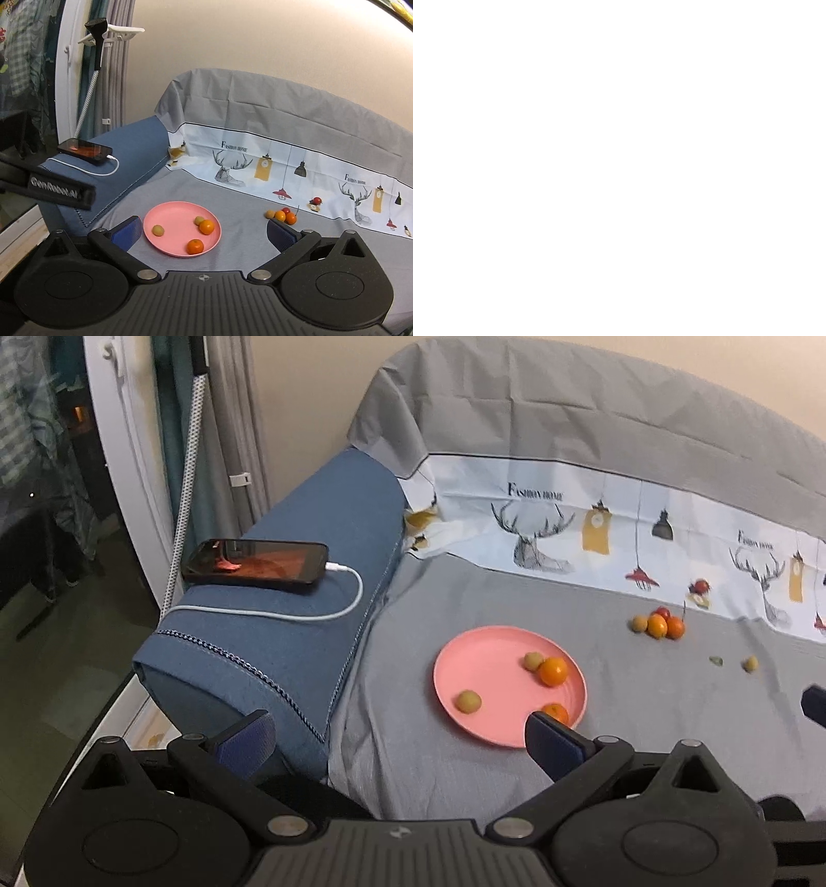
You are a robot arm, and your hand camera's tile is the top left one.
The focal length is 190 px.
[INFO] line length the printed cloth located at 284,165 to the phone located at 85,150: 75.1 cm
[INFO] viewer distance to the blue sofa armrest located at 124,154: 53.6 cm
[INFO] 3D distance between the blue sofa armrest located at 124,154 and point 211,116: 43.7 cm
[INFO] distance from camera to point 161,205: 52.9 cm
